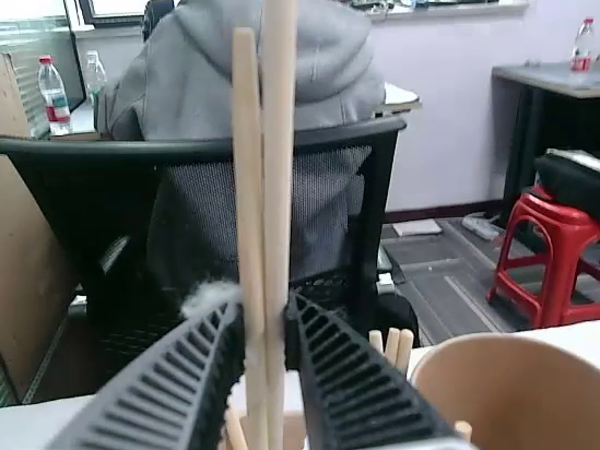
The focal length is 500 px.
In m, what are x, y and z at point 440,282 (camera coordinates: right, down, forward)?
(0.460, 0.187, 1.673)

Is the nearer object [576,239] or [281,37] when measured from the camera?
[281,37]

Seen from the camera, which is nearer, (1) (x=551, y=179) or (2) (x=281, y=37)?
(2) (x=281, y=37)

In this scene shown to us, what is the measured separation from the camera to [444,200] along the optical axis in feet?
7.179

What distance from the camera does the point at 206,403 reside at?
0.092 meters

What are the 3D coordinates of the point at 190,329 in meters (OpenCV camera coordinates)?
(-0.024, 0.023, 0.109)

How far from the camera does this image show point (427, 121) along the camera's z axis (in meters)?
2.033

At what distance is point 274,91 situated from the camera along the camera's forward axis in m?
0.102

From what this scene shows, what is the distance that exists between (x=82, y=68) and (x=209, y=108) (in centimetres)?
138.2

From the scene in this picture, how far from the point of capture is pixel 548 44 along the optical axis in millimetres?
1975

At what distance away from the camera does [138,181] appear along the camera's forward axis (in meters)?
0.603

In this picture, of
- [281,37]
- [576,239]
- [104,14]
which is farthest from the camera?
[104,14]

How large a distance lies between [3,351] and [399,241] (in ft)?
4.625

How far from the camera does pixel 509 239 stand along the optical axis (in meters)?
1.503

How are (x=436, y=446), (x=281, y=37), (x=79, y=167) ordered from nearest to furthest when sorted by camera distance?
(x=436, y=446)
(x=281, y=37)
(x=79, y=167)

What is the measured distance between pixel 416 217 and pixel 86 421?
212.6 centimetres

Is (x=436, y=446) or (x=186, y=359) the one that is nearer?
(x=436, y=446)

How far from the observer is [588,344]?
454 millimetres

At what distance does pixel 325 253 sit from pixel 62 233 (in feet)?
1.165

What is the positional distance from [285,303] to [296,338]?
12 millimetres

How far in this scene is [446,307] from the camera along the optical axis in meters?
1.553

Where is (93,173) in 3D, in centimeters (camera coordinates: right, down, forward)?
(-24.7, -6.2, 58.0)

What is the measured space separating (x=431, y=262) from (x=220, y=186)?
129.5 centimetres
